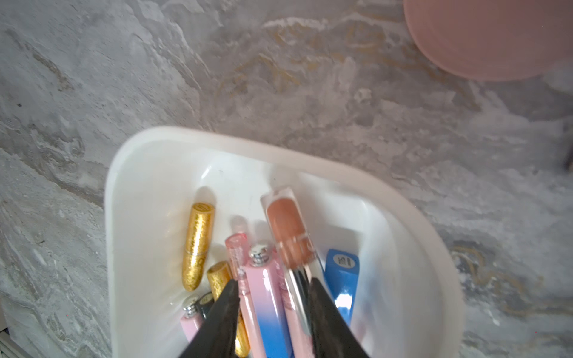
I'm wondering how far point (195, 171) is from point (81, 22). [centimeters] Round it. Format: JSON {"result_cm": 18}
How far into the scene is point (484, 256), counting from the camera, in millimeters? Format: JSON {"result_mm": 109}
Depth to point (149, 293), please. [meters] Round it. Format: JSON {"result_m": 0.14}
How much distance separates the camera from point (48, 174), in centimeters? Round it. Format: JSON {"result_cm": 25}
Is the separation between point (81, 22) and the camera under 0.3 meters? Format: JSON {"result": true}
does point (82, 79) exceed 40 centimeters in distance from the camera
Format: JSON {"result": false}
